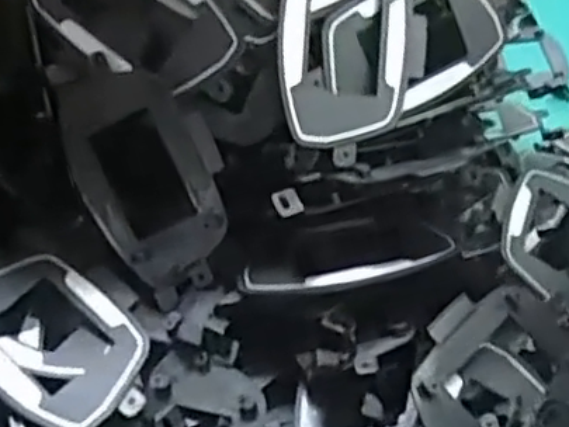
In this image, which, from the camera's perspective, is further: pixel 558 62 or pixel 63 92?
pixel 558 62

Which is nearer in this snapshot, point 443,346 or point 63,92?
point 443,346

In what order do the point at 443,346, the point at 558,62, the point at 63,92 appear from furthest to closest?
the point at 558,62 → the point at 63,92 → the point at 443,346

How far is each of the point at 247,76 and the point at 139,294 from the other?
0.115 metres

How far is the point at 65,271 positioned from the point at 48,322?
0.025 metres

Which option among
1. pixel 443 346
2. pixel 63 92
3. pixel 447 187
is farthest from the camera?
pixel 447 187

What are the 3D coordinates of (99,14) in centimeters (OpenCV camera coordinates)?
(-8.5, -9.3, 41.0)

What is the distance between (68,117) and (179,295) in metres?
0.098

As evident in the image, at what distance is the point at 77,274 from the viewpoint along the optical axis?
423mm

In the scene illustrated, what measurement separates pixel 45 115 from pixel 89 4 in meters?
0.055

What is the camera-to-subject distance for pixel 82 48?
1.331 feet

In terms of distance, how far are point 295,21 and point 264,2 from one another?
23 mm

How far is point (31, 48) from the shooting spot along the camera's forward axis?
40.8cm

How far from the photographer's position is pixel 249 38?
0.406m

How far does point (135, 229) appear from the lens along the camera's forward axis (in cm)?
41.3

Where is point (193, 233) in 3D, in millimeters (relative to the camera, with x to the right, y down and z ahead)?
(-42, 9, 405)

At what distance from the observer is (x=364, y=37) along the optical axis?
40.3 cm

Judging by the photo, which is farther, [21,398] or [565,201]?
[565,201]

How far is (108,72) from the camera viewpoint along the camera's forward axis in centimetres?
40.5

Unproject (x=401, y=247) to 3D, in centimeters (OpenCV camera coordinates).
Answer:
(5.6, 1.7, 40.8)

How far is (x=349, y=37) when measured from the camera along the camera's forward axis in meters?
0.401

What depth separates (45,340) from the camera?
0.414 meters

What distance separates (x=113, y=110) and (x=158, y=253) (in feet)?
0.228
